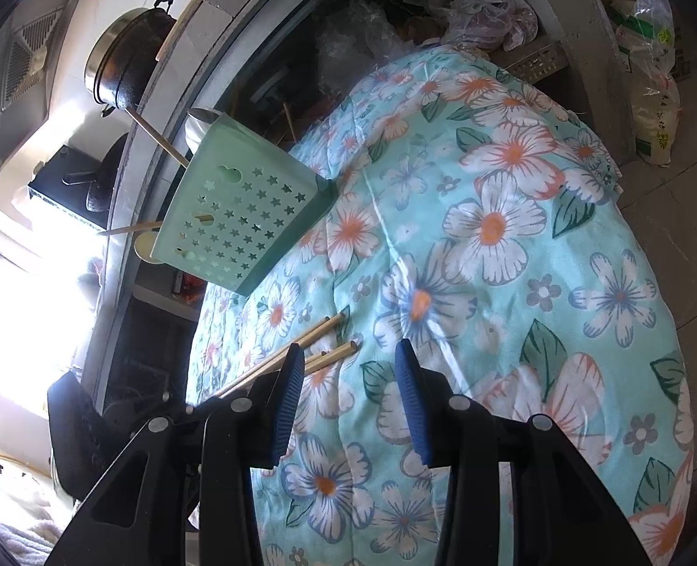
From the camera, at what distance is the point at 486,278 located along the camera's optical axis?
134mm

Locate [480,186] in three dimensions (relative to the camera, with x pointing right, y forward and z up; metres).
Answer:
(0.081, 0.156, 0.059)

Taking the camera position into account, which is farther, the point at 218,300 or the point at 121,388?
the point at 121,388

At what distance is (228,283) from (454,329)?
0.282 metres

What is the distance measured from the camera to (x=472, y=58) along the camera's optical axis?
0.255 m

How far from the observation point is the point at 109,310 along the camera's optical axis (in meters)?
0.868

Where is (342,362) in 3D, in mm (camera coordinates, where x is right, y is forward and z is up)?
(-4, 176, -50)

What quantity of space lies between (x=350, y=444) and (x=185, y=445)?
0.337ft

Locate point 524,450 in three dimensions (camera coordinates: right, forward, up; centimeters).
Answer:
(5.1, 6.1, -4.9)

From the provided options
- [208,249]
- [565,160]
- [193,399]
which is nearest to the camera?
[565,160]

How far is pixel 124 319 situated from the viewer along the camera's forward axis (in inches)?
37.81

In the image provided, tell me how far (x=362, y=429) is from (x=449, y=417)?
0.086m

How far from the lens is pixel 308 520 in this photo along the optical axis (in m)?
0.136

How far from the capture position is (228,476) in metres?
0.051

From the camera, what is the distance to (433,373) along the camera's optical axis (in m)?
0.095

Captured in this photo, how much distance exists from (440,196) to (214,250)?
0.238 m

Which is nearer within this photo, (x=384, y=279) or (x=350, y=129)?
(x=384, y=279)

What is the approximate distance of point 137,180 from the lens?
0.414 metres

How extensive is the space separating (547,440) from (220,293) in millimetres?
453

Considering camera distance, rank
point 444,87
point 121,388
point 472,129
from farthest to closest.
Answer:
point 121,388, point 444,87, point 472,129

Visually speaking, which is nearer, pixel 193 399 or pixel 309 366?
pixel 309 366

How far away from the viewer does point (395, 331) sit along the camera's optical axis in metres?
0.158
